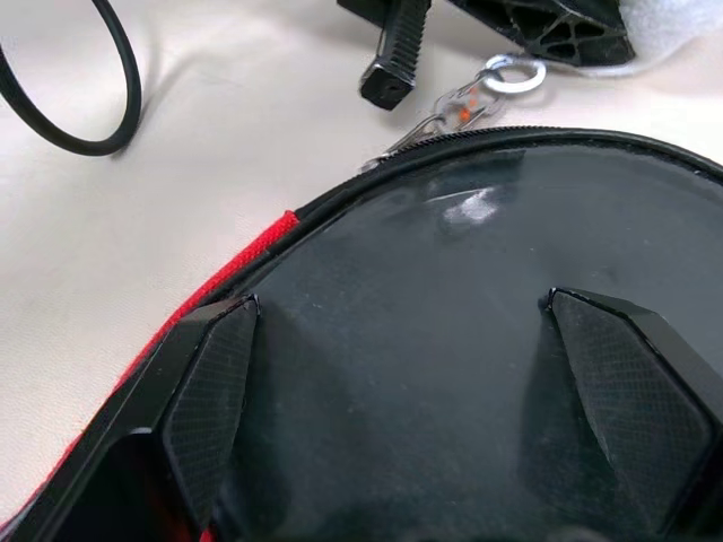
the paddle located at column 452, row 329 depth value - 10.2cm
the spot at pixel column 198, row 523 depth value - 6.7cm
the spot at pixel column 411, row 199 depth value - 11.2cm
the spot at pixel column 261, row 394 depth value - 9.4cm
